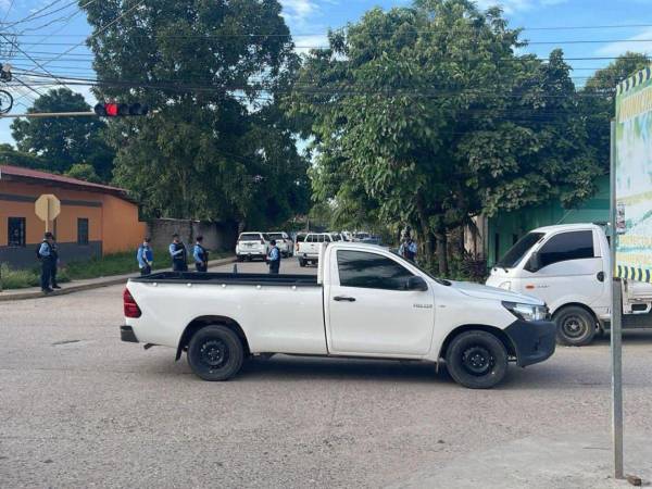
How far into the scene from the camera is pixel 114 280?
2511cm

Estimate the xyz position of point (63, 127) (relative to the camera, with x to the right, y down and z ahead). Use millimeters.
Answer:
(-26169, -11649, 65750)

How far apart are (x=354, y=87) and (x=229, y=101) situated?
84.9ft

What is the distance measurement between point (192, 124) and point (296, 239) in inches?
412

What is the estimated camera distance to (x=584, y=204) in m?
20.8

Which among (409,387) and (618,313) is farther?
(409,387)

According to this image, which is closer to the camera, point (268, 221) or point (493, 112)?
point (493, 112)

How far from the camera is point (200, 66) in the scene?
40469 millimetres

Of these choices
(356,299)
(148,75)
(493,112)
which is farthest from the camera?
(148,75)

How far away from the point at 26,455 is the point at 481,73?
17040 millimetres

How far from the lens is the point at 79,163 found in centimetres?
6550

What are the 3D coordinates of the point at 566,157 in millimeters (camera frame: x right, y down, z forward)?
(6970, -2533, 19094)

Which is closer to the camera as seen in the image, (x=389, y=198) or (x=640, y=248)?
(x=640, y=248)

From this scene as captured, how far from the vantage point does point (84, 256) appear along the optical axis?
32156 mm

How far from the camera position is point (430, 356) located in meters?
8.20

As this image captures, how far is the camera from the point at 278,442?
20.1 feet

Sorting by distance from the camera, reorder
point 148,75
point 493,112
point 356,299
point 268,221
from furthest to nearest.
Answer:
point 268,221 > point 148,75 > point 493,112 > point 356,299

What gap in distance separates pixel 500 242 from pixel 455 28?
26.4 ft

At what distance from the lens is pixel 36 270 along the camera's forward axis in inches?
1001

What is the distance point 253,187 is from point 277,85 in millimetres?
6853

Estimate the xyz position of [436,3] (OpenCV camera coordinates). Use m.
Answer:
(4.80, -10.47, 28.69)

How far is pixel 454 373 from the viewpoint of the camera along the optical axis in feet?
26.8

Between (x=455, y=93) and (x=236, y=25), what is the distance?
82.8ft
